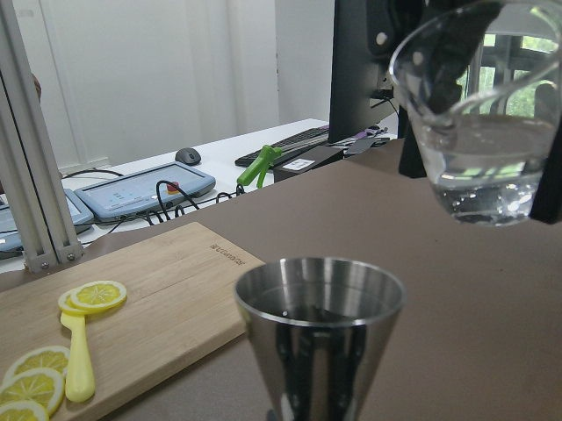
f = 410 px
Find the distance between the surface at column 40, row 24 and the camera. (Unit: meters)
It's about 2.093 m away.

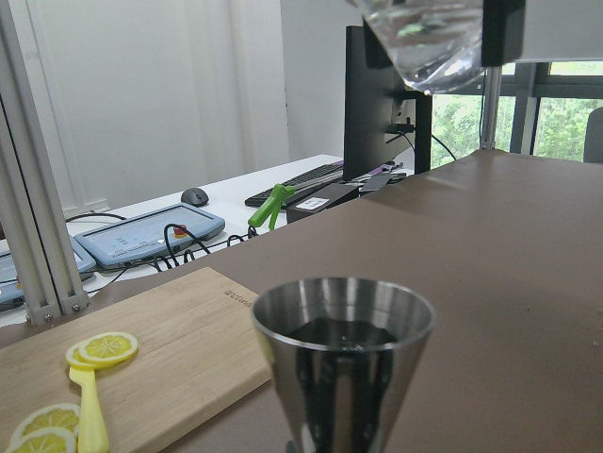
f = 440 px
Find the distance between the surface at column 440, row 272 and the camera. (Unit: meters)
It's about 0.630 m away.

